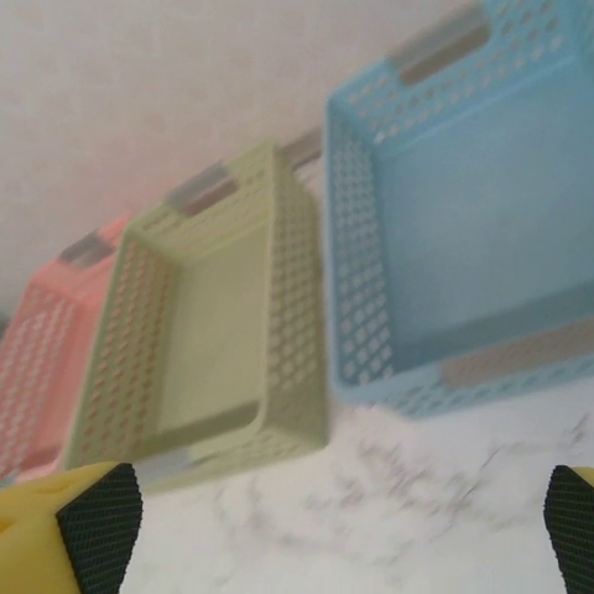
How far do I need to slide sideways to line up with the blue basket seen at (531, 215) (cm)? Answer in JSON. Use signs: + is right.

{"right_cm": 13.4}

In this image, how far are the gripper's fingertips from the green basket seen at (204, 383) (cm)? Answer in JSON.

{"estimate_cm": 39.3}

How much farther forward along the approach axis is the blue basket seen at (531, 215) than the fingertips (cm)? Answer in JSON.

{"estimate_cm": 27.2}

